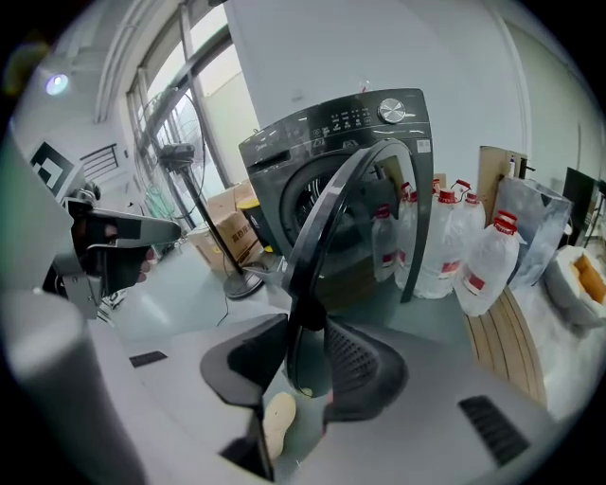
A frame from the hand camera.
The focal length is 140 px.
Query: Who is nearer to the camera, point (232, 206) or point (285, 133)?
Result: Point (285, 133), I think.
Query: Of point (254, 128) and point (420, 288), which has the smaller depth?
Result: Point (420, 288) is closer to the camera.
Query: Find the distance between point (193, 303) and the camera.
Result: About 1158 mm from the camera.
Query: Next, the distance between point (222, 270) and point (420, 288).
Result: Around 1766 mm, point to point.
